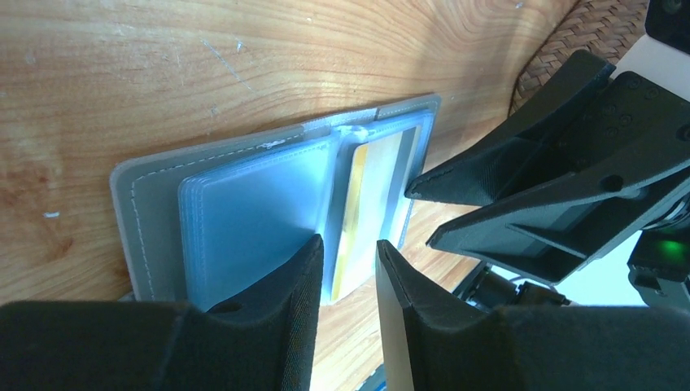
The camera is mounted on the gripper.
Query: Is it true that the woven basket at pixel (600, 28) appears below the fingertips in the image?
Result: No.
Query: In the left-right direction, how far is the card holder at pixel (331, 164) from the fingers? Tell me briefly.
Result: Estimate: 0.7 cm left.
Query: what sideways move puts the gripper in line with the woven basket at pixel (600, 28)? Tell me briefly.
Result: Should be 20.6 cm right.
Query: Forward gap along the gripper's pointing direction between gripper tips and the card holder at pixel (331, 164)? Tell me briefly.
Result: Around 1.5 cm forward.
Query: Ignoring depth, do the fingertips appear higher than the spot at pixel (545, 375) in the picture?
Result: Yes.
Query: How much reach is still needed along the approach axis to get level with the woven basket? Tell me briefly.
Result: Close to 21.9 cm.
